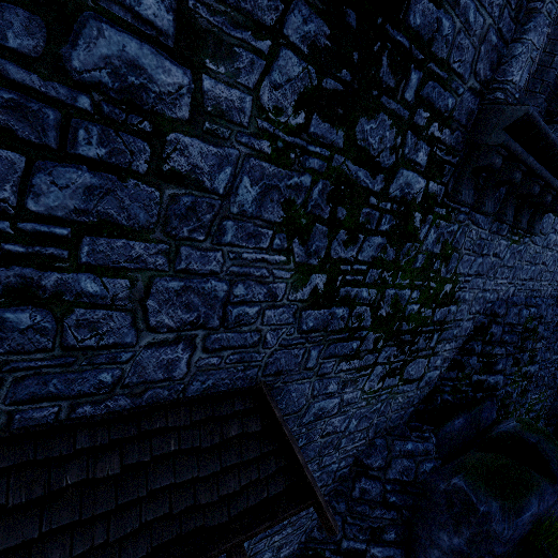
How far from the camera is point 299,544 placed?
23.0ft

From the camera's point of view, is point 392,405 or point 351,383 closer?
point 351,383

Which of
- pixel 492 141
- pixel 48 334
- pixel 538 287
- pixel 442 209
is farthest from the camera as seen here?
pixel 538 287

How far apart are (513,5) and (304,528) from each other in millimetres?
8995

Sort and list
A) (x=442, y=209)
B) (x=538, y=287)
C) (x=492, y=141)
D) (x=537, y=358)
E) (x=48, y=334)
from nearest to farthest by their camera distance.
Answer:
(x=48, y=334) < (x=492, y=141) < (x=442, y=209) < (x=538, y=287) < (x=537, y=358)

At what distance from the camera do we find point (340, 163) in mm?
3597

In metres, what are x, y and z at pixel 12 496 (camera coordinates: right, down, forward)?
(-2.02, 1.63, 2.61)

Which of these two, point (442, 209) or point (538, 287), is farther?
point (538, 287)

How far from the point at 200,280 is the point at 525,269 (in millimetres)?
8886

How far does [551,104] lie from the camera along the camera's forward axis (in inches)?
272

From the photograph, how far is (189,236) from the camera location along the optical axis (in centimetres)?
289

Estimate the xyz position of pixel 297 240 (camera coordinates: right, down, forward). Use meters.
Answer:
(0.19, -0.42, 3.68)

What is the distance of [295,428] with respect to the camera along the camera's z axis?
520 centimetres

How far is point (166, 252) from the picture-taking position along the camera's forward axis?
2.83 metres

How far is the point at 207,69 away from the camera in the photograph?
7.95 feet

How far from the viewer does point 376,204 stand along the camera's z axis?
167 inches

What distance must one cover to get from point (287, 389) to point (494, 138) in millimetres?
4331

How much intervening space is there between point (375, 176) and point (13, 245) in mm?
3555

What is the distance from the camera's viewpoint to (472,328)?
817 cm

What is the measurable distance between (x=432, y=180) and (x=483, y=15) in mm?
1958

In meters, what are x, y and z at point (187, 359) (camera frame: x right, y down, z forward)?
(-0.91, 0.79, 3.43)

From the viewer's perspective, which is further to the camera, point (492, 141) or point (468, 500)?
point (468, 500)

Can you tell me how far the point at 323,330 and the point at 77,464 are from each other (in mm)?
2998
